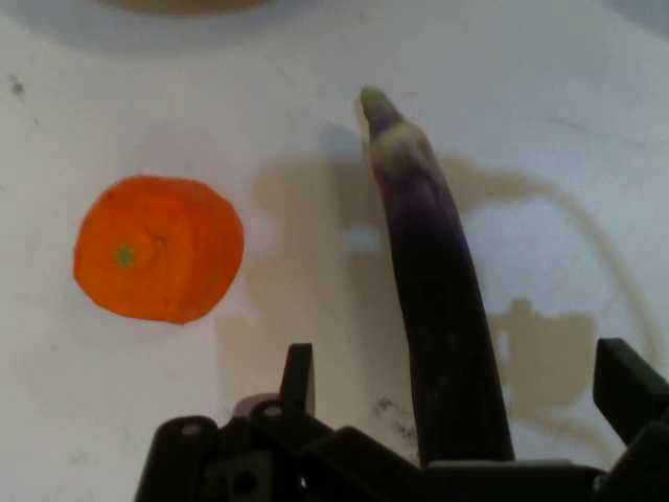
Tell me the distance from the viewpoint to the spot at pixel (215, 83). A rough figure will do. It's roughly 286 mm from the lens.
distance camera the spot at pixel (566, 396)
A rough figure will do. 268 mm from the camera.
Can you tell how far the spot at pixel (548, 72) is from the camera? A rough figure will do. The camera is 264 mm from the spot at pixel (548, 72).
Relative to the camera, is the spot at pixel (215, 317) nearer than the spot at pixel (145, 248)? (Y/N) N.
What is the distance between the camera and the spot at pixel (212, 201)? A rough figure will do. I'd estimate 272 mm.
